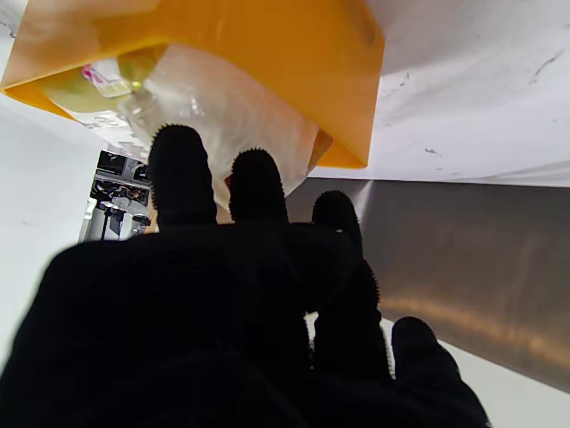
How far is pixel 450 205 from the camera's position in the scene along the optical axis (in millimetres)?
393

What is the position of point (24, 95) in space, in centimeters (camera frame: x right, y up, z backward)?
(-12.6, 5.7, -15.3)

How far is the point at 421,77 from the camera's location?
181 millimetres

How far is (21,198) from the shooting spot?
953mm

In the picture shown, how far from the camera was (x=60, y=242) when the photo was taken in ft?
3.536

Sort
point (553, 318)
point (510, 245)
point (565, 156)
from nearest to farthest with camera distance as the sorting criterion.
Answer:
1. point (565, 156)
2. point (553, 318)
3. point (510, 245)

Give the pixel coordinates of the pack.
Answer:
[223,112]

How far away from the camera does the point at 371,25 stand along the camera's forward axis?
0.144 m

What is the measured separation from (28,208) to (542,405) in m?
1.246

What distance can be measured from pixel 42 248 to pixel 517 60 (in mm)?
1270

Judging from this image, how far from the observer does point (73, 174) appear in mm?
1069

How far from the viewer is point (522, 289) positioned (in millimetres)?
321

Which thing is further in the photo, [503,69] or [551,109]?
[551,109]

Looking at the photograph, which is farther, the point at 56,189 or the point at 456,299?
the point at 56,189

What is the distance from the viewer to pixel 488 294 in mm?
340

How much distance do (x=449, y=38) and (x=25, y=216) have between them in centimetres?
120.3

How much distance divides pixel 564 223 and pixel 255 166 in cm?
35.0

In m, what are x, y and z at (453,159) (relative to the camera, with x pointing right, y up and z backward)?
(0.158, 0.051, -0.306)
